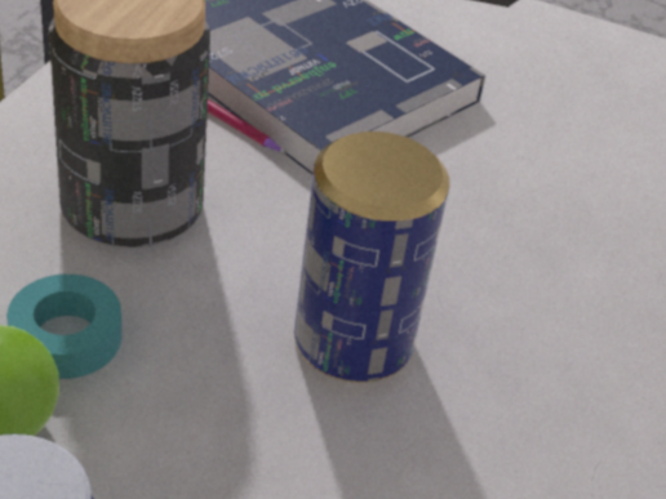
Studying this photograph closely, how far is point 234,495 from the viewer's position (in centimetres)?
56.0

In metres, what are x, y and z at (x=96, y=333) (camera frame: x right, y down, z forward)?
(-0.122, 0.043, 0.601)

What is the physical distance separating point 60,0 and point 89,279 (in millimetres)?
148

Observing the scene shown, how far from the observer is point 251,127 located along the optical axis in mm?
765

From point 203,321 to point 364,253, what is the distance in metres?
0.13

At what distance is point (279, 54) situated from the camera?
2.634ft

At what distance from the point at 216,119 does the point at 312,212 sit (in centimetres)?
23.4

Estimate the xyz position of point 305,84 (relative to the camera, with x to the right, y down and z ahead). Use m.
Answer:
(-0.018, -0.110, 0.780)

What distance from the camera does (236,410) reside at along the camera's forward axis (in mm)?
598

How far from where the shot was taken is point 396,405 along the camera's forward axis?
61.2 cm

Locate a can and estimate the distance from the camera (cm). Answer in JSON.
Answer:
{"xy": [368, 254], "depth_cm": 55.5}

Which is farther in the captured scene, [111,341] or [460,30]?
[460,30]

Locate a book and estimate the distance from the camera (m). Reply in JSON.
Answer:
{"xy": [319, 56], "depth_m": 0.807}

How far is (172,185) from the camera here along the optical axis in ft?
2.14

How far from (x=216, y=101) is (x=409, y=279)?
10.87 inches

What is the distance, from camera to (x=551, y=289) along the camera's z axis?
691 mm

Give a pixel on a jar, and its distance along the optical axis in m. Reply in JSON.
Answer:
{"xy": [129, 103], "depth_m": 0.604}

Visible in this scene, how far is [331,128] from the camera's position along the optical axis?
0.75m
